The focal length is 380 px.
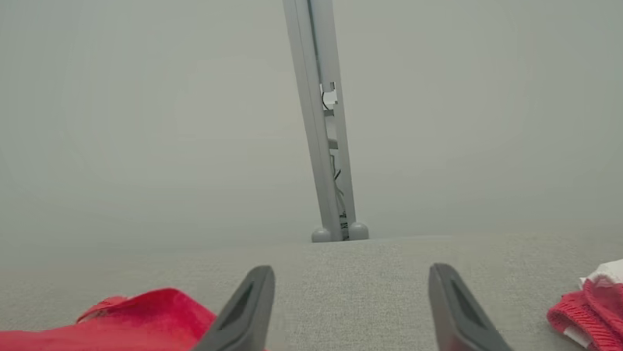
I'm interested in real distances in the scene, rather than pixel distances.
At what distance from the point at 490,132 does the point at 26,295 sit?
0.686 metres

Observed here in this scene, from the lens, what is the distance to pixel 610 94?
0.601m

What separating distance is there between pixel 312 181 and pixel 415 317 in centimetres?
45.9

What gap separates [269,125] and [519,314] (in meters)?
0.520

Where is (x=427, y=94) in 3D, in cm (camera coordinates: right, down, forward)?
(19.1, -13.1, 64.9)

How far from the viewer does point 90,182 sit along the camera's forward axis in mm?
783

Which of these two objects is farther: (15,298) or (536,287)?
(15,298)

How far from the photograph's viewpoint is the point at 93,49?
0.695m

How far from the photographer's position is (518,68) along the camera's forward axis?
0.613 metres

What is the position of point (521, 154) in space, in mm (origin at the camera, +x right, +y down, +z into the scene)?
(363, -38, 655)

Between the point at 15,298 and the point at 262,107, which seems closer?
the point at 15,298

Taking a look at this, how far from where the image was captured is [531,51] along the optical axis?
602 mm

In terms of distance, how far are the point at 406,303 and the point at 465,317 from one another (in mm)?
241

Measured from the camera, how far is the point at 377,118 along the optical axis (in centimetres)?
67.5

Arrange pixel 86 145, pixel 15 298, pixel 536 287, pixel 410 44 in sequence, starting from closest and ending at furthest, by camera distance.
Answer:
pixel 536 287
pixel 15 298
pixel 410 44
pixel 86 145

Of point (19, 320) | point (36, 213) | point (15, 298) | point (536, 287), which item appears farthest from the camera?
point (36, 213)

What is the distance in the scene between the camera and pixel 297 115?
68.6 cm

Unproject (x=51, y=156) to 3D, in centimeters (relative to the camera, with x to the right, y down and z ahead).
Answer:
(-48.6, -3.2, 77.3)

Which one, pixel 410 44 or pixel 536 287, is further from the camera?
pixel 410 44

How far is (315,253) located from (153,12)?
0.477 meters

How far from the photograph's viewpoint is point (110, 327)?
0.288m

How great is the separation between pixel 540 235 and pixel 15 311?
55.3cm

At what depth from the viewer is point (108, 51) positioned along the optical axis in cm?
69.2
